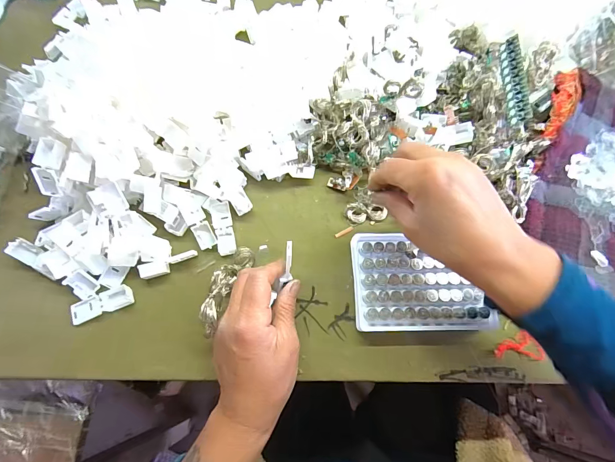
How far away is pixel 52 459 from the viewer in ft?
1.000

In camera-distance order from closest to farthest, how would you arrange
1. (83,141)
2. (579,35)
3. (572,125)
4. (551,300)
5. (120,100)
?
(551,300) < (83,141) < (120,100) < (572,125) < (579,35)

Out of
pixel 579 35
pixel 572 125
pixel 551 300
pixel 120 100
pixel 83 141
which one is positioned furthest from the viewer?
pixel 579 35

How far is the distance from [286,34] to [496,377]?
1.490 ft

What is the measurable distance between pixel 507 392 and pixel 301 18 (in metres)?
1.140

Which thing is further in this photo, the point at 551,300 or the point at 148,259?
the point at 148,259

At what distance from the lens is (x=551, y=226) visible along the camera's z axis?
35.9 centimetres

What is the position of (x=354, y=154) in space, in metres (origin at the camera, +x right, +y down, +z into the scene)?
(0.050, -0.082, 0.362)

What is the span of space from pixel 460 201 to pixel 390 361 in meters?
0.169

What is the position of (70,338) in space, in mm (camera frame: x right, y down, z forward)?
(-217, 99, 305)

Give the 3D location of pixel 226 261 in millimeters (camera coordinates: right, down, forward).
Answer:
(-83, 32, 345)

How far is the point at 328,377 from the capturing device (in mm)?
306

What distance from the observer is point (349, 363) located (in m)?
0.312

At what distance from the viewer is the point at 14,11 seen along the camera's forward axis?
0.453 meters

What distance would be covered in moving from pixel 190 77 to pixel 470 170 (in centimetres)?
30.7

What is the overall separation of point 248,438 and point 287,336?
3.22 inches

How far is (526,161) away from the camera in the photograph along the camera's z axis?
0.371 meters

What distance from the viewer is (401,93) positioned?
358mm

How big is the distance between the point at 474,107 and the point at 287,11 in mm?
275

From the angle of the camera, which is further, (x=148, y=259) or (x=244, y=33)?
(x=244, y=33)

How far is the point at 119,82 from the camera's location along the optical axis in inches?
13.61

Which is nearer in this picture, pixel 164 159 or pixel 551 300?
pixel 551 300

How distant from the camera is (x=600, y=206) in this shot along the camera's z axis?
1.205ft
